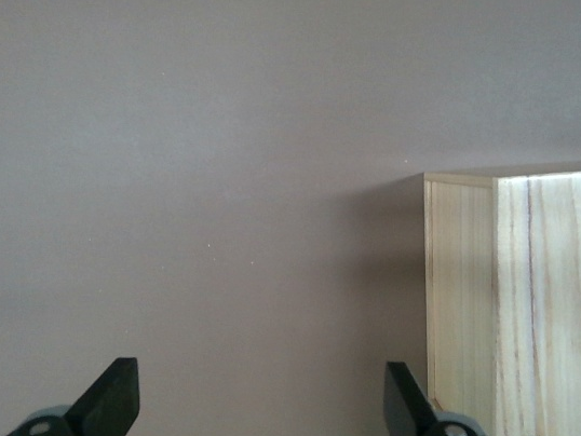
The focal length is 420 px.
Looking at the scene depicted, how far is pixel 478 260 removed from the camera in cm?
42.7

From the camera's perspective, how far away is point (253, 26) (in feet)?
1.84

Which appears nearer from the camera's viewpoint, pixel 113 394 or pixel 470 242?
pixel 113 394

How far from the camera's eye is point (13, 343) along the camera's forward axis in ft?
2.02

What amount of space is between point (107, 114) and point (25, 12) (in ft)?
0.55

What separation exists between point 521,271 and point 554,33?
0.37 m

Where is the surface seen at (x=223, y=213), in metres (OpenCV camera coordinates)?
(-0.095, -0.007, 0.592)

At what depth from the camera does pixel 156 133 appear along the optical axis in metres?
0.58

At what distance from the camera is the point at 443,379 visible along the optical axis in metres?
0.56

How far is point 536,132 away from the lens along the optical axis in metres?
0.58

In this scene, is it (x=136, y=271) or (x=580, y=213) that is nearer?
(x=580, y=213)

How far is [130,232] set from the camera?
0.60 m

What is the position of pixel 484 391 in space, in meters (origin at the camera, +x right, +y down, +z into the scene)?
(0.201, 0.180, 0.428)

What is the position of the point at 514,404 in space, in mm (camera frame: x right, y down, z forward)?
(219, 182, 402)

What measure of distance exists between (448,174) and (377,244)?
0.14 m

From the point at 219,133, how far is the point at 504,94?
1.290ft

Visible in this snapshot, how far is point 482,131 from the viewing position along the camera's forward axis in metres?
0.58

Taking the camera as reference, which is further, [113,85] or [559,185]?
[113,85]

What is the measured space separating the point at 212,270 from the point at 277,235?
0.11 m

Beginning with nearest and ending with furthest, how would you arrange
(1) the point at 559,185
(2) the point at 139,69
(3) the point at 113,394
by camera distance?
1. (3) the point at 113,394
2. (1) the point at 559,185
3. (2) the point at 139,69

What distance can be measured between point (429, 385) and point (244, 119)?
1.555 feet

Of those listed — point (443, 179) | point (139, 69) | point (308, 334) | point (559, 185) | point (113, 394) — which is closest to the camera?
point (113, 394)

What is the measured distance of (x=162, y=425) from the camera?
63.2 centimetres
